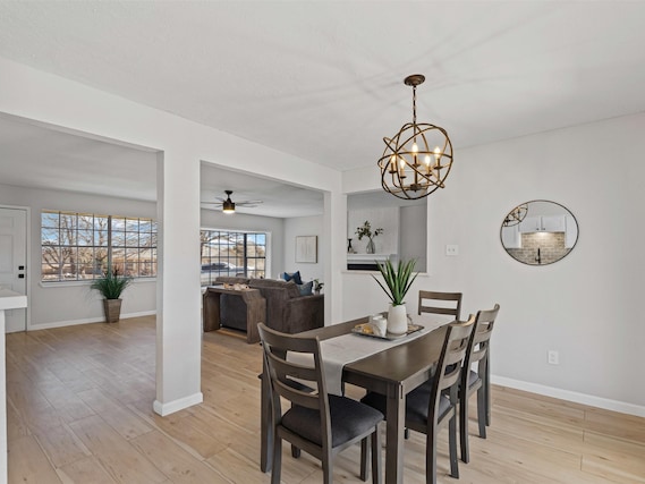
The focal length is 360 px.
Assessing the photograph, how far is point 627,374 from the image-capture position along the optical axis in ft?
9.62

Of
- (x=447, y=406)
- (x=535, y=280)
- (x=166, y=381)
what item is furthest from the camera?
(x=535, y=280)

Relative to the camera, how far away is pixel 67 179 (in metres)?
5.13

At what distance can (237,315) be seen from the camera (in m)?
5.55

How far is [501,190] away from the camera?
357cm

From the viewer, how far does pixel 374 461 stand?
176 cm

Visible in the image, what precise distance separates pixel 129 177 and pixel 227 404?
359 centimetres

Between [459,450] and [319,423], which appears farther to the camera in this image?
[459,450]

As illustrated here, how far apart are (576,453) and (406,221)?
16.6 feet

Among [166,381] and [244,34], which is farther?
[166,381]

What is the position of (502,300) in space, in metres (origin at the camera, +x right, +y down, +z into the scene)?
(1.79, 0.58, 3.55)

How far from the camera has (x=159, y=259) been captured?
9.38 feet

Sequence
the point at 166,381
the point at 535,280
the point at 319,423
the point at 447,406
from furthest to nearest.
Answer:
the point at 535,280 > the point at 166,381 > the point at 447,406 > the point at 319,423

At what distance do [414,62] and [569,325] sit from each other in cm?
267

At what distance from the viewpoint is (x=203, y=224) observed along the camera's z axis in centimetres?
829

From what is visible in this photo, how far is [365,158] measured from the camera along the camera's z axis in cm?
422

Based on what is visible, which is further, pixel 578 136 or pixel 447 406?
pixel 578 136

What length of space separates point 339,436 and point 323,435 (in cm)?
10

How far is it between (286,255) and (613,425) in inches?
327

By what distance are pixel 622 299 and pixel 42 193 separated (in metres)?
7.83

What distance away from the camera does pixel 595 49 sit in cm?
199

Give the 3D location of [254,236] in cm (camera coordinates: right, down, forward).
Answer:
(-188, -16, 974)

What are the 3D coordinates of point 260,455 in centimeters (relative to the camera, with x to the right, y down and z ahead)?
(-40, 136, 226)
